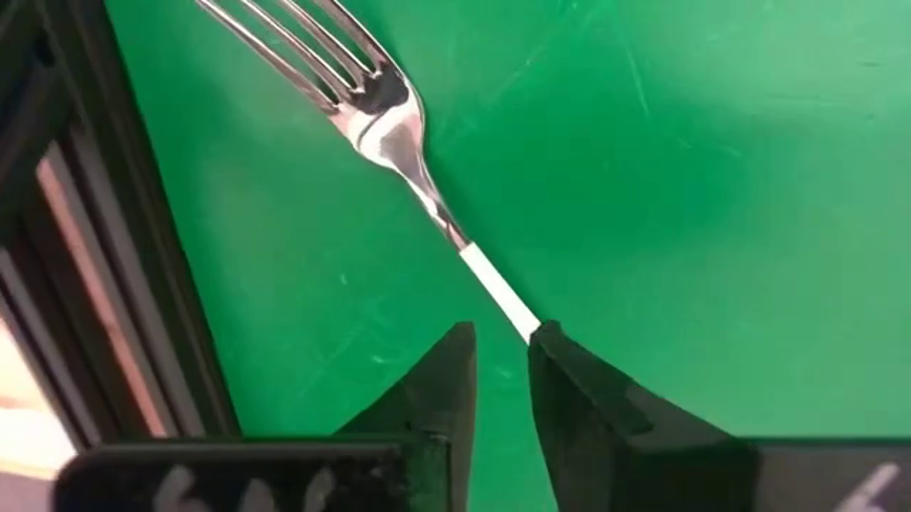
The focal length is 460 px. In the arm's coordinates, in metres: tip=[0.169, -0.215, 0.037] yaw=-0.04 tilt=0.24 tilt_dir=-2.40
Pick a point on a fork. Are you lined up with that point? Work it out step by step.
Fork: pixel (367, 100)
Spot straight below the gripper: (513, 264)
Error right in the image ≈ -0.037 m
Error up in the image ≈ 0.050 m
Image right, in the arm's axes = (cos(yaw), sin(yaw)) = (cos(-0.04), sin(-0.04)) = (0.999, -0.040)
Image up, in the arm's axes = (-sin(yaw), cos(yaw)) = (0.040, 0.999)
Move = error right * image right + error up * image up = -0.037 * (0.999, -0.040) + 0.050 * (0.040, 0.999) = (-0.035, 0.051) m
New position = tip + move = (0.169, -0.215) + (-0.035, 0.051) = (0.134, -0.164) m
Distance to move = sqrt((-0.035)^2 + 0.051^2) = 0.062 m
Lined up (within 0.02 m)? 0.062 >= 0.02, so no
